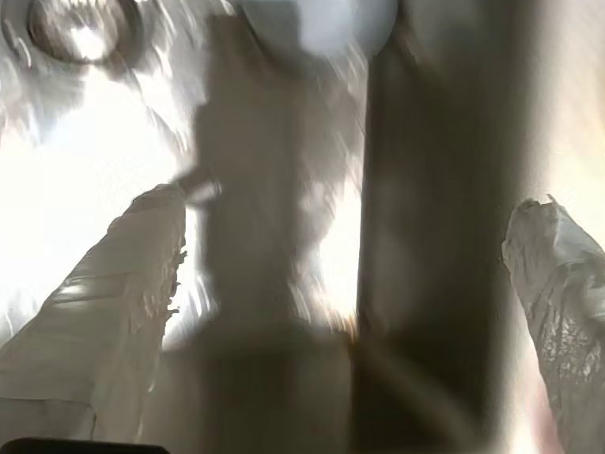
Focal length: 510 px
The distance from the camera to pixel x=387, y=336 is 17.1 inches.
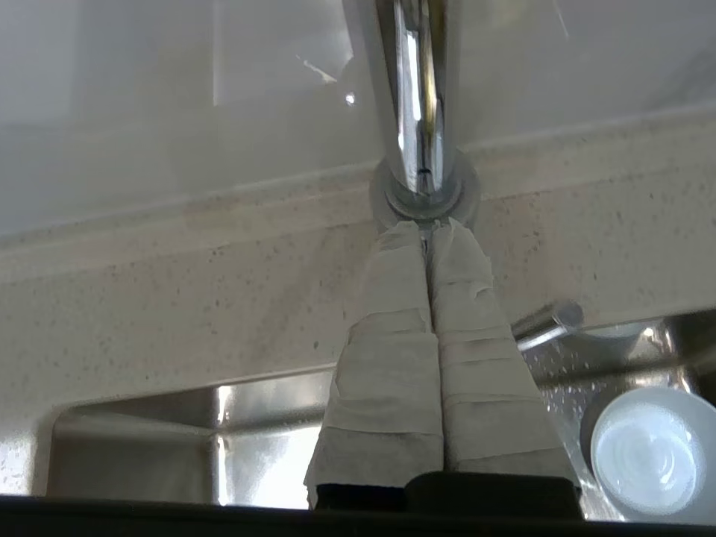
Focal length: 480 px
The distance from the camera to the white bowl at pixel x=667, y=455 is 16.1 inches.
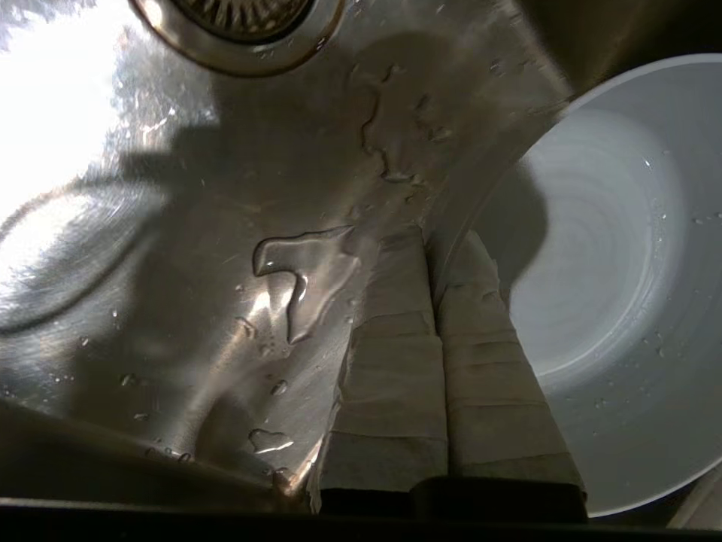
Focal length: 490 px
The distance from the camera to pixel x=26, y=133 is 10.1 inches.
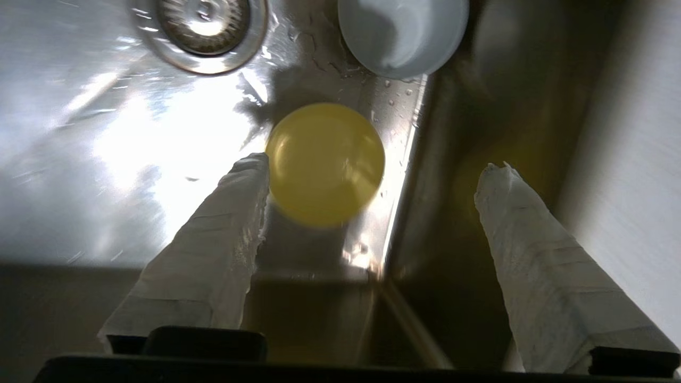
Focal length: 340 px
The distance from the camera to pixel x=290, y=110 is 14.0 inches.
